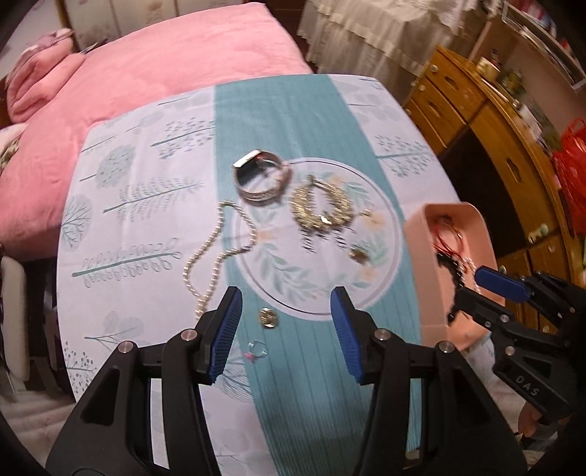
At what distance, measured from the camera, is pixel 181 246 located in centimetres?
23.8

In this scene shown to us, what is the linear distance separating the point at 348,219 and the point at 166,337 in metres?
0.25

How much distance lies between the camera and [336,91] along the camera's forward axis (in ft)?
1.20

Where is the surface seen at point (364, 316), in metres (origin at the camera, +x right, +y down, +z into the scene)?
(0.034, 0.038, 0.090)

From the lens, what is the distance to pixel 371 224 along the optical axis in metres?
0.27

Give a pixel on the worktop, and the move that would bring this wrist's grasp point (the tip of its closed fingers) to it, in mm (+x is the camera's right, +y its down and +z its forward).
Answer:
(110,329), offset (-216, 86, 60)

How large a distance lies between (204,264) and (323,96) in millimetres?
344

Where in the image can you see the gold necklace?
(321, 208)

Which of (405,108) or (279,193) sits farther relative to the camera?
(405,108)

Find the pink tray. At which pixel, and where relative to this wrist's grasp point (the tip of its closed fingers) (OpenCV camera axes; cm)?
[432,256], offset (15.7, -0.7, 7.6)

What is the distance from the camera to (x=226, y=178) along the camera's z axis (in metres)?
0.28

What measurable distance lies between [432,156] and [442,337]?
0.994 ft

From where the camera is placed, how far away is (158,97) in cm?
52.4

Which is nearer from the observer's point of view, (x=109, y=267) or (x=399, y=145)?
(x=109, y=267)

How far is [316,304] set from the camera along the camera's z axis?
0.741 feet

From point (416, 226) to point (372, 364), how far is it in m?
0.22

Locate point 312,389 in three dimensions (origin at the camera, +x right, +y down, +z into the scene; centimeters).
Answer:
(2.6, 16.5, 19.1)

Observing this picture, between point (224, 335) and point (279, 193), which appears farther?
point (279, 193)

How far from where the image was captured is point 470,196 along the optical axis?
0.94 m

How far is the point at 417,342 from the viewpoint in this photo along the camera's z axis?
8.38 inches
